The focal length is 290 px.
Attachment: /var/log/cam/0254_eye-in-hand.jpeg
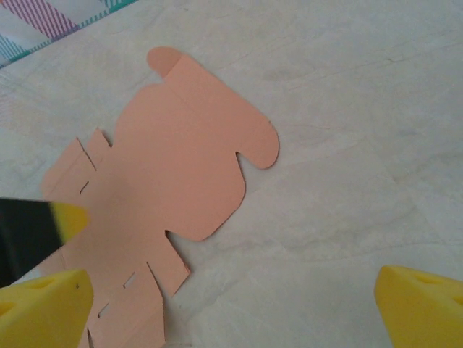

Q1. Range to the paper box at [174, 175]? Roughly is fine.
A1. approx. 29 cm

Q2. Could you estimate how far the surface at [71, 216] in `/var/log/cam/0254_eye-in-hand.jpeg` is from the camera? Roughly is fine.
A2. approx. 23 cm

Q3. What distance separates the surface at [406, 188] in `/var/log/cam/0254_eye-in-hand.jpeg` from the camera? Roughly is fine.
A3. approx. 19 cm

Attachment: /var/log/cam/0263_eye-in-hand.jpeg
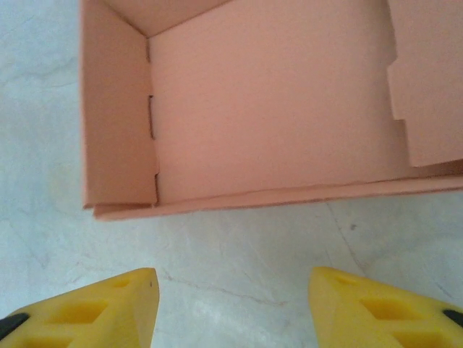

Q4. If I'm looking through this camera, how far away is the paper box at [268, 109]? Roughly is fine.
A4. approx. 13 cm

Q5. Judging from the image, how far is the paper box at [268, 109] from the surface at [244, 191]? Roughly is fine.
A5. approx. 4 cm

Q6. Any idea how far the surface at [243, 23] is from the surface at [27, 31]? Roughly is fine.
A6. approx. 20 cm

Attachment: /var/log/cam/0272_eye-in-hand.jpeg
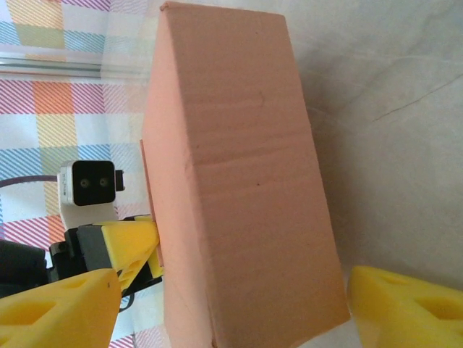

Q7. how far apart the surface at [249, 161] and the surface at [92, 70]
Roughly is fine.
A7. approx. 84 cm

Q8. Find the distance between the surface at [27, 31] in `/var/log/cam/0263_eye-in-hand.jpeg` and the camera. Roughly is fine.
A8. approx. 23 cm

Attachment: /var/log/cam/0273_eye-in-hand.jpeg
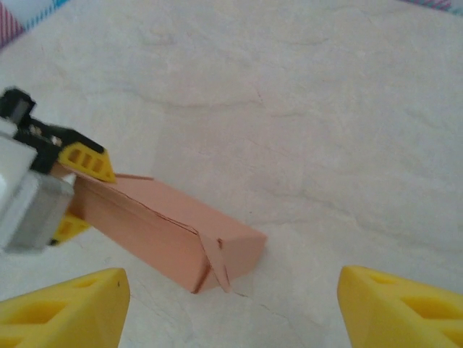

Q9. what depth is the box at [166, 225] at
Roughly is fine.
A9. approx. 20 cm

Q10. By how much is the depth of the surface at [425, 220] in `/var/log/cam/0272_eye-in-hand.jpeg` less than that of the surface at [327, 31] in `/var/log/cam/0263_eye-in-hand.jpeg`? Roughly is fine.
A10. 4 cm

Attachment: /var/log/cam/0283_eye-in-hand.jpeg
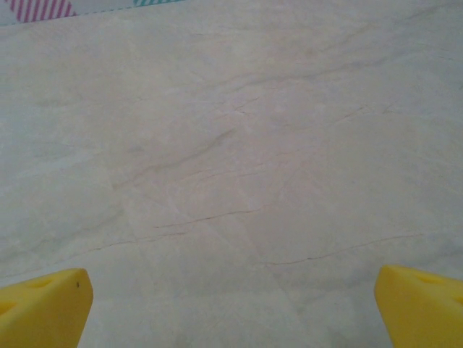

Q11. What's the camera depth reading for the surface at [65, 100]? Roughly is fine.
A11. approx. 26 cm

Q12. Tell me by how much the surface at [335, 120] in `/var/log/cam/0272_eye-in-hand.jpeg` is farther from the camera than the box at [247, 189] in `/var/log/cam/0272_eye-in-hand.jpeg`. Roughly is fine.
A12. approx. 3 cm

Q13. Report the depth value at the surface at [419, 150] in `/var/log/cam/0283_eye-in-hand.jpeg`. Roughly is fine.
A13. approx. 18 cm

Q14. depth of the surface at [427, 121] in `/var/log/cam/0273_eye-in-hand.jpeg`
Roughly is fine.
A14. approx. 33 cm

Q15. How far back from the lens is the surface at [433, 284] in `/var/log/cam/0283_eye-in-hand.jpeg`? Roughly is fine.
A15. approx. 8 cm

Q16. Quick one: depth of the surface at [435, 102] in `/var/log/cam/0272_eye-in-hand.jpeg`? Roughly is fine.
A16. approx. 8 cm

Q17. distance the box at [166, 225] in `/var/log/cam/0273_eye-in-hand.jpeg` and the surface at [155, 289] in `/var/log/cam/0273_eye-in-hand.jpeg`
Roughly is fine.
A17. approx. 13 cm

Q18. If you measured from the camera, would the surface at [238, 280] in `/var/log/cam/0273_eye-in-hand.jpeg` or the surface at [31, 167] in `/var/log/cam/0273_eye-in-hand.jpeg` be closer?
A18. the surface at [31, 167] in `/var/log/cam/0273_eye-in-hand.jpeg`

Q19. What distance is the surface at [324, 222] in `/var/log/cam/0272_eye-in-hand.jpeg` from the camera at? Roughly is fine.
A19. approx. 8 cm

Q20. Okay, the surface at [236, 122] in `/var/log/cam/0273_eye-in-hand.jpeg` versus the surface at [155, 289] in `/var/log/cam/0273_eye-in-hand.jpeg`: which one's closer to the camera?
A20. the surface at [155, 289] in `/var/log/cam/0273_eye-in-hand.jpeg`

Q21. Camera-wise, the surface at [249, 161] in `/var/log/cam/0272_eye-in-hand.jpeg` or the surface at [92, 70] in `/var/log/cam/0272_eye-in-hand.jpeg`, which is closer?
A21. the surface at [249, 161] in `/var/log/cam/0272_eye-in-hand.jpeg`

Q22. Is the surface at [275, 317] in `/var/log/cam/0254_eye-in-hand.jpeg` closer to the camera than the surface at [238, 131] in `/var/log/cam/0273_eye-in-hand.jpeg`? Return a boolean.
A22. true

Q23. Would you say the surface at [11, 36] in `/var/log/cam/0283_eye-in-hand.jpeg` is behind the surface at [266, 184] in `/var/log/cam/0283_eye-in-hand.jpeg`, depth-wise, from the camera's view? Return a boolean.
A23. true

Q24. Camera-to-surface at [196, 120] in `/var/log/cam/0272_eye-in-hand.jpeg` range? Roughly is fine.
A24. approx. 8 cm

